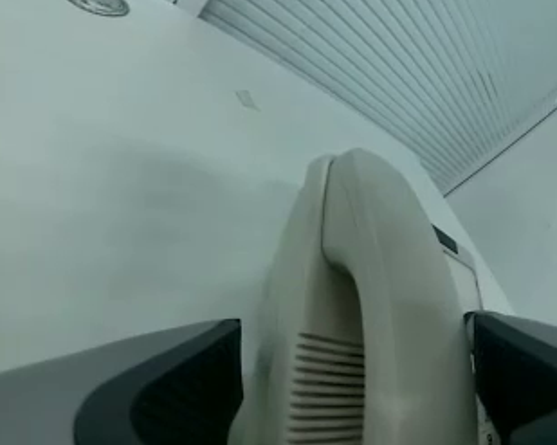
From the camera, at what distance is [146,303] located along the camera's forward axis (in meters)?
0.115

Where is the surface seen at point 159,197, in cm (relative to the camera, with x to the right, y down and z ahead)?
(-6.4, -1.2, 14.8)

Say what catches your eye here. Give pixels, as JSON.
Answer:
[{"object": "handset", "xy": [359, 375]}]

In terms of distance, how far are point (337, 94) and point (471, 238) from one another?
0.881m

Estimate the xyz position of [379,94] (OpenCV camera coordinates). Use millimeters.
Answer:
(203, -272, 507)

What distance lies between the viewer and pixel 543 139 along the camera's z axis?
2.199 feet

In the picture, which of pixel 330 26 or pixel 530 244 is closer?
pixel 330 26

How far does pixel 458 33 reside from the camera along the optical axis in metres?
0.385

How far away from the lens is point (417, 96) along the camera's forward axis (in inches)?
20.68

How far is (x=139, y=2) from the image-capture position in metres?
0.239

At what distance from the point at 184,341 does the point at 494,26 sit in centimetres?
71.6

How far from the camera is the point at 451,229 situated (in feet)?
1.561

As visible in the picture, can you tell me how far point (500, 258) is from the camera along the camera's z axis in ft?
2.817

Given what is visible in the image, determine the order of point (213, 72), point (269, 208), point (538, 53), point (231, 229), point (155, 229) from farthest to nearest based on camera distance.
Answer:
point (538, 53)
point (213, 72)
point (269, 208)
point (231, 229)
point (155, 229)

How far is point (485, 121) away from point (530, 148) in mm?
306

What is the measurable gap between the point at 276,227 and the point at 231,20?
1.108ft

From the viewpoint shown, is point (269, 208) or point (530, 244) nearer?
point (269, 208)

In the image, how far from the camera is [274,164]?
0.232 metres
